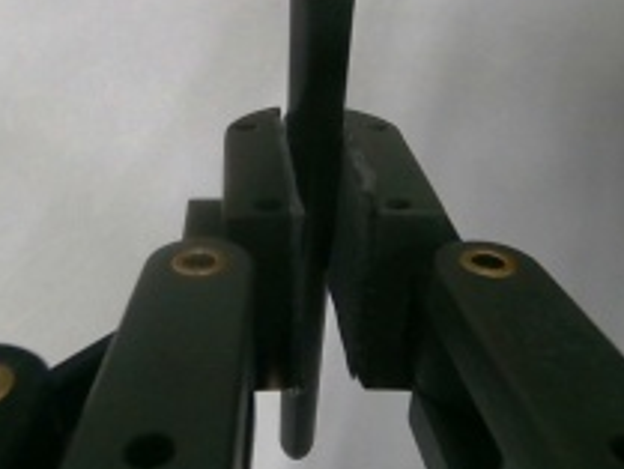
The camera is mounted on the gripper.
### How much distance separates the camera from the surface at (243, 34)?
9.3 inches

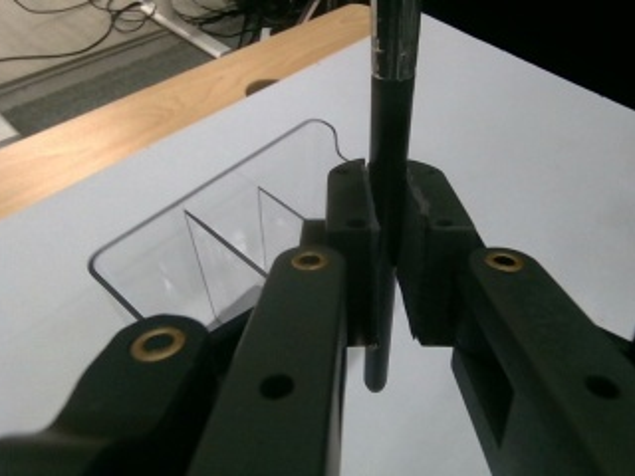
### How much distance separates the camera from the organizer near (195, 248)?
8.1 inches

